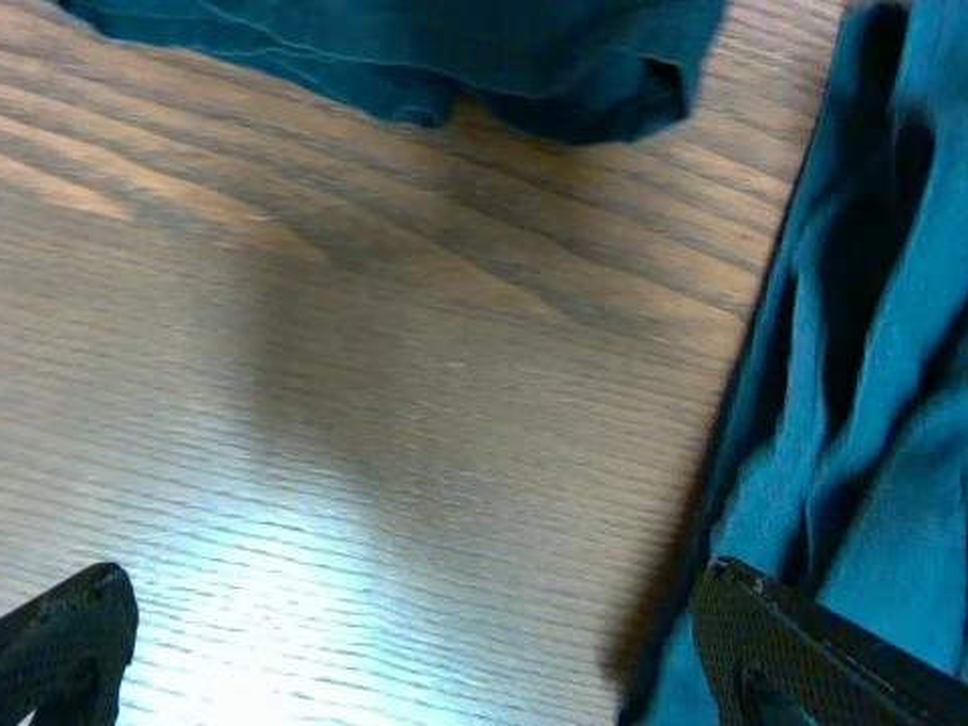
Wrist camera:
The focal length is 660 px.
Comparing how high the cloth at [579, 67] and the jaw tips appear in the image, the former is higher.
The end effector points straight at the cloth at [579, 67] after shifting 1.7 inches right and 2.6 inches up.
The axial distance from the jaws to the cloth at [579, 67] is 4.6 inches.
